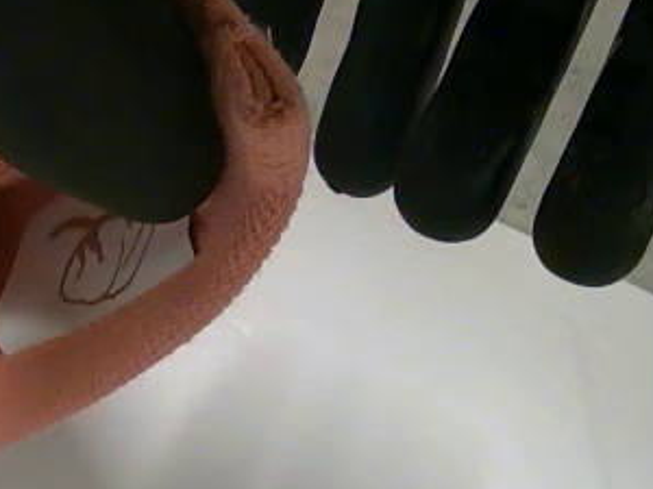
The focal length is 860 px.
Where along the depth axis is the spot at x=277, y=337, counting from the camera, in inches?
It's about 12.4 inches away.

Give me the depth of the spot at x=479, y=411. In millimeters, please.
I'd say 334 millimeters.

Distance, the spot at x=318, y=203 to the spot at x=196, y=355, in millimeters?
Best guess: 225 millimeters.

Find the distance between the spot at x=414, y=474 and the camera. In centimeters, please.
Depth: 27.1 centimeters.

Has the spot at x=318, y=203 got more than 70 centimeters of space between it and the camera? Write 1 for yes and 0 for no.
0

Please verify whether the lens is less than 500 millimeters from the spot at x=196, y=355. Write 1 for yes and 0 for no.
1

